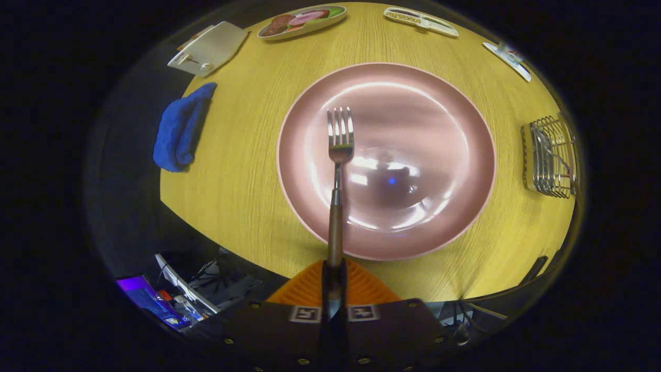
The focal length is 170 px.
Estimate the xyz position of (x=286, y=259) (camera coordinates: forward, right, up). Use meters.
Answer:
(0.183, -0.055, -0.103)

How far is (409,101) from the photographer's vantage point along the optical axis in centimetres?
13.7

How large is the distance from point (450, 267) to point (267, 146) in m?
0.27

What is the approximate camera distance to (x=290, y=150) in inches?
6.22

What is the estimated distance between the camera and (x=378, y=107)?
0.15 metres

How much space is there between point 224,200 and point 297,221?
124 millimetres

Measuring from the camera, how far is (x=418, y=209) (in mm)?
140

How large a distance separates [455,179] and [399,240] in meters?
0.09

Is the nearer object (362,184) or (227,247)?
(362,184)

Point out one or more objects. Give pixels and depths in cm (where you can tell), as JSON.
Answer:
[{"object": "wire cutlery holder", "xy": [551, 158]}, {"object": "blue cloth", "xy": [180, 129]}, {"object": "white card stand", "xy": [208, 48]}, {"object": "pink plate", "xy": [446, 103], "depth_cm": 12.1}, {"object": "fork", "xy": [339, 155], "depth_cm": 15.5}]

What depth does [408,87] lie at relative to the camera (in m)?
0.13

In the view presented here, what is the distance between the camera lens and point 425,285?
0.14 meters

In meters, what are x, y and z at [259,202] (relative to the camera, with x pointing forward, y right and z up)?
(0.191, -0.086, -0.022)

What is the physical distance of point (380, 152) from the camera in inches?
5.94

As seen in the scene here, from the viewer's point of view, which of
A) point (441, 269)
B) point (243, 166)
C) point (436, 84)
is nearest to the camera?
point (436, 84)

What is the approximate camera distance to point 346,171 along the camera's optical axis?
0.523ft

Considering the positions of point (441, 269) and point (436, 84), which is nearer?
point (436, 84)

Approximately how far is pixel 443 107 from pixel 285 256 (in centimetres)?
26.3
